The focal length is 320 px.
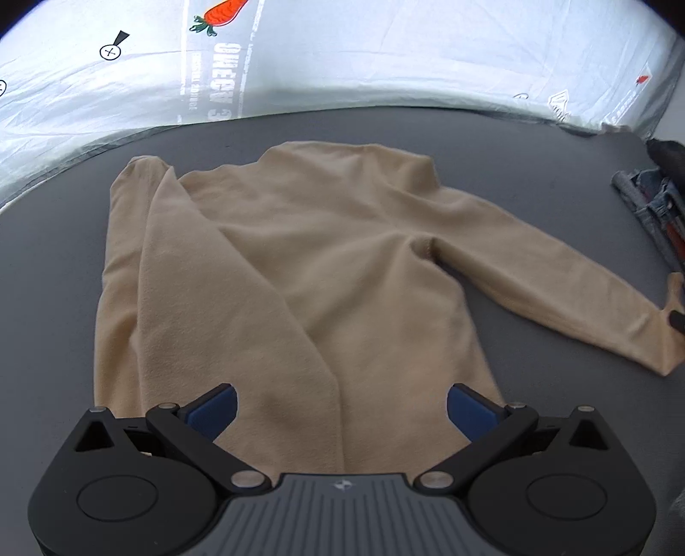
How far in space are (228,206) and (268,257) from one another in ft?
0.25

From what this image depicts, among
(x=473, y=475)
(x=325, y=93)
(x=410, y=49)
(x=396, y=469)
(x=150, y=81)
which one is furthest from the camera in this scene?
(x=325, y=93)

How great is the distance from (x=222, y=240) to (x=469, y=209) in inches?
8.39

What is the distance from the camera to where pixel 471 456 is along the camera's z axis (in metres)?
0.07

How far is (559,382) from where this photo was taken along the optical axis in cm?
20.2

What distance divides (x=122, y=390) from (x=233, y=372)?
8.7 centimetres

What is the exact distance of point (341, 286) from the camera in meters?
0.21

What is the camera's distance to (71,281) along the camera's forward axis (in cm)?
21.2

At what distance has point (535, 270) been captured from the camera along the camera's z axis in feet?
0.81

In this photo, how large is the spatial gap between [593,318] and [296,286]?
0.26m

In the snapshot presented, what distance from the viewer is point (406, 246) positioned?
218 millimetres

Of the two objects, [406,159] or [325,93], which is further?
[325,93]

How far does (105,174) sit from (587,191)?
66.3 cm

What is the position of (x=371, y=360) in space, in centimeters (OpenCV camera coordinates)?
(1.8, 3.1, 19.4)

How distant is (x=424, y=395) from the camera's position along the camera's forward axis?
18.2cm

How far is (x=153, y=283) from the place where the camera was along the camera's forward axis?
0.550 ft

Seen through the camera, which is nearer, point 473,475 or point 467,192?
point 473,475

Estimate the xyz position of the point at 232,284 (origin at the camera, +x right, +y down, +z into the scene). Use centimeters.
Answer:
(-6.5, -1.6, 18.0)

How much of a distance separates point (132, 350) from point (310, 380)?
0.12 meters

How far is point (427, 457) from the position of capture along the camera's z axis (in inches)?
6.55

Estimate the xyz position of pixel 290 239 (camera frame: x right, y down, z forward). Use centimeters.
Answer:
(-3.9, -5.4, 23.1)

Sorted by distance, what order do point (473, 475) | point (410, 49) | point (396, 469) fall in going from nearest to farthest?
1. point (473, 475)
2. point (396, 469)
3. point (410, 49)
